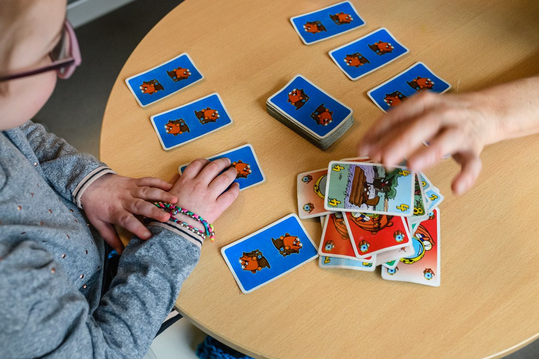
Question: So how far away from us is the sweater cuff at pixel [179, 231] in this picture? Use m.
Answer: Roughly 0.519 metres.

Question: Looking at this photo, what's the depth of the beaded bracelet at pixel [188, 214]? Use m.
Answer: Roughly 0.528 metres.

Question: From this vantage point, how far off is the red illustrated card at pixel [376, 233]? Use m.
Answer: Roughly 0.513 metres.

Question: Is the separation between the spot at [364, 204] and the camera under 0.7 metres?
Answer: Yes.

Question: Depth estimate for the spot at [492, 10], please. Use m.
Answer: Roughly 0.683 metres.

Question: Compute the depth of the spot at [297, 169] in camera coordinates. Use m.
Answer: Roughly 0.571 metres.

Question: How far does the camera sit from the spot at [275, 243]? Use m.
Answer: Roughly 0.526 metres.

